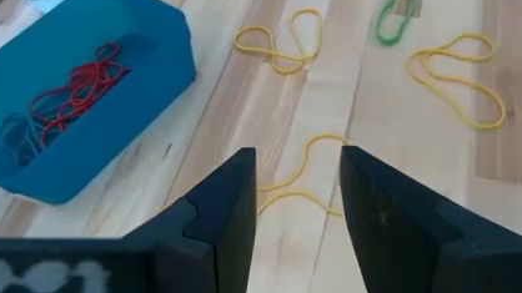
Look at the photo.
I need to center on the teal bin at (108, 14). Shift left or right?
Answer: left
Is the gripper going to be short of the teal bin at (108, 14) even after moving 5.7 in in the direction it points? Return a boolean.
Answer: True
